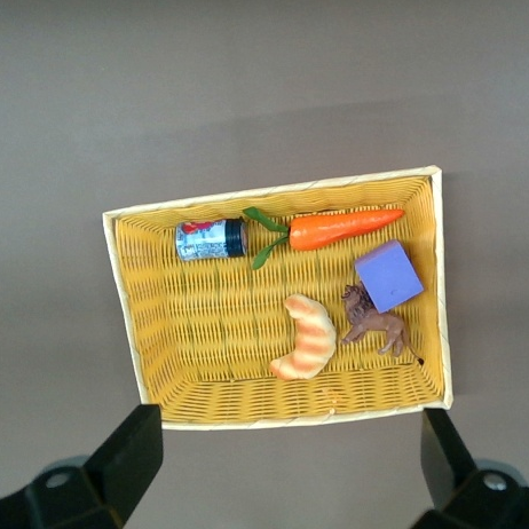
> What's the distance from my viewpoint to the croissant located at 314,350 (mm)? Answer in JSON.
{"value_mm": 558}
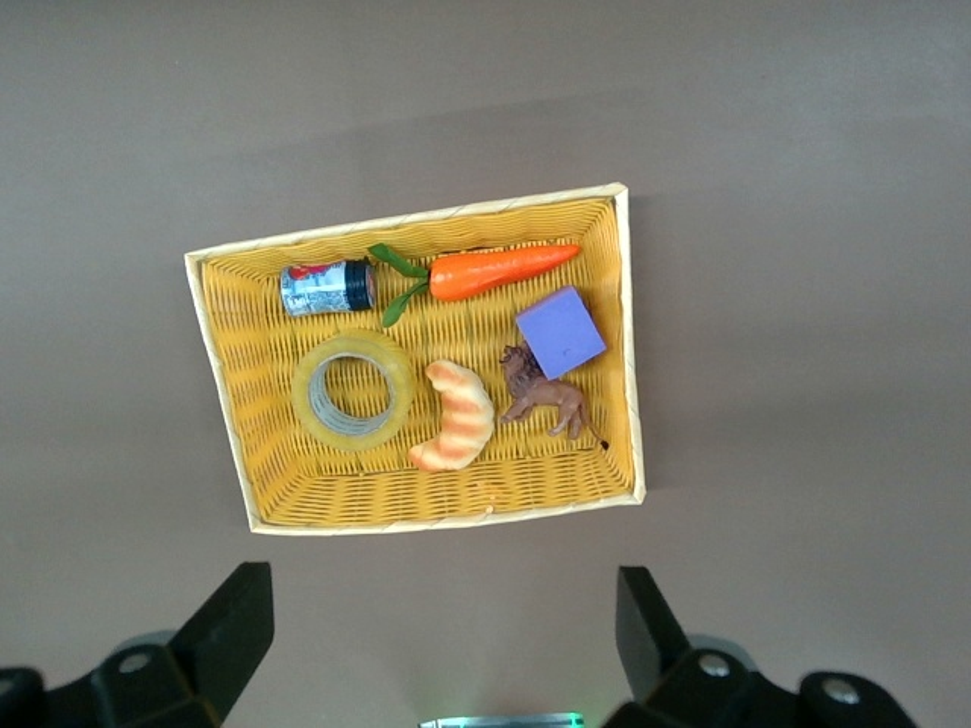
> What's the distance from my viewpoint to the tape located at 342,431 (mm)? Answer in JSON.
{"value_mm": 571}
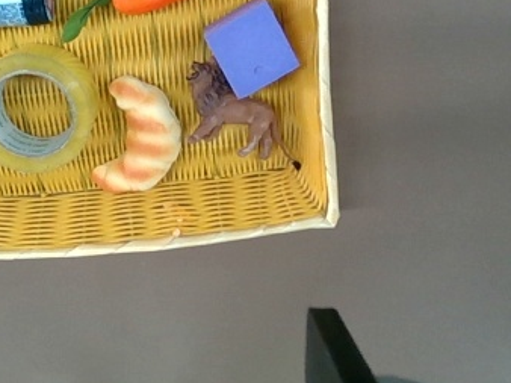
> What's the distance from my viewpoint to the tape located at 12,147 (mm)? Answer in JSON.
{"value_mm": 541}
